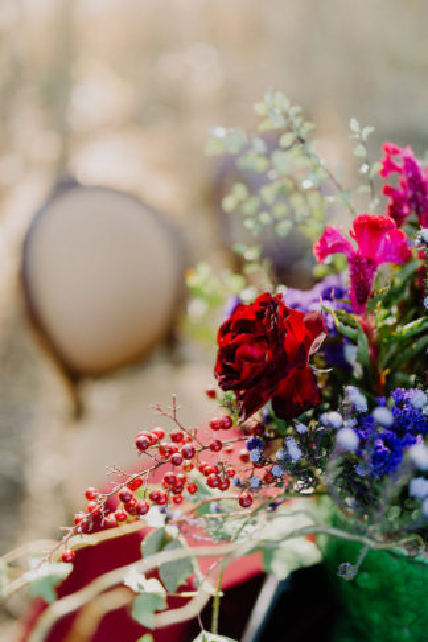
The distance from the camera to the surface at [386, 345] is 65.3 centimeters.
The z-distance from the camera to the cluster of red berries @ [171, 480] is 60.1 centimeters.
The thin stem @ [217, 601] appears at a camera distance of 58.3 centimeters.
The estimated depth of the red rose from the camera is 59.0 centimeters.
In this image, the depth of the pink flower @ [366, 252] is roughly 61.4 centimeters.
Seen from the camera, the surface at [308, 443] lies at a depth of 61.4 centimeters.
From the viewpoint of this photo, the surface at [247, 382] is 58.9 centimeters away.
